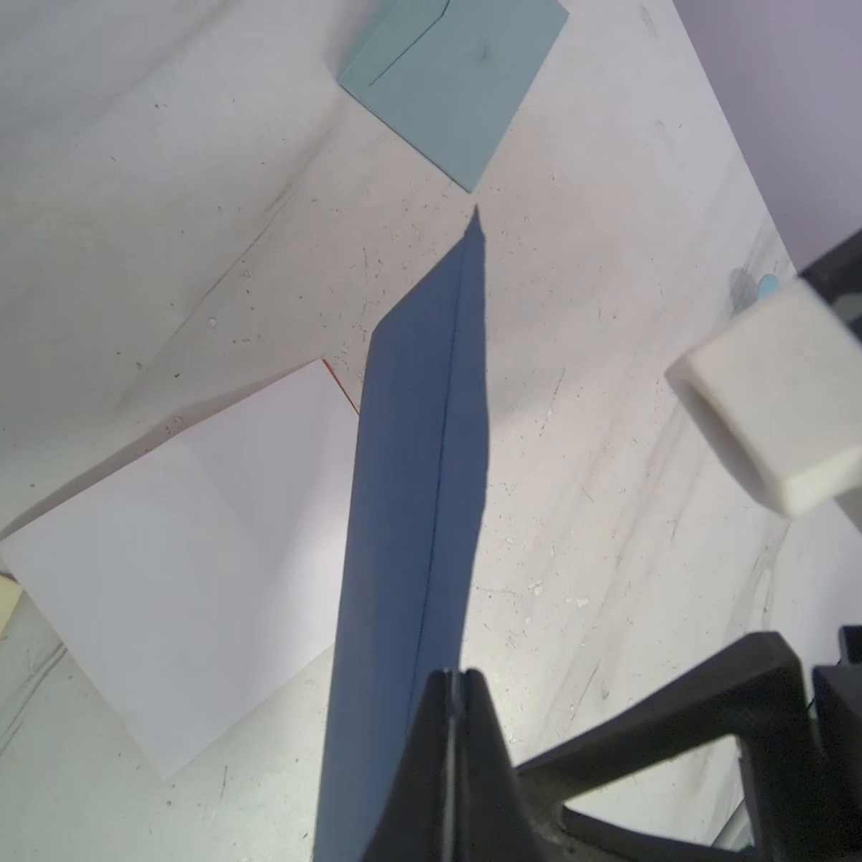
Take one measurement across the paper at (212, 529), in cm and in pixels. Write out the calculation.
True size ≈ 12.9 cm
Opposite edges: (154, 450), (308, 661)
Size in the image = √((308 - 154)² + (661 - 450)²) = 261 px
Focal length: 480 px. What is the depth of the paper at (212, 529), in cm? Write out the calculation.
Distance = focal length · true size / size in the image = 480 · 12.9 / 261 = 23.7 cm
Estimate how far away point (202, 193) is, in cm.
27.6
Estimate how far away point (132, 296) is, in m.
0.253
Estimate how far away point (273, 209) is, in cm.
29.1
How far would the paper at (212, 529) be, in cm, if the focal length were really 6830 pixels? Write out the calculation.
Distance = focal length · true size / size in the image = 6830 · 12.9 / 261 = 337.6 cm
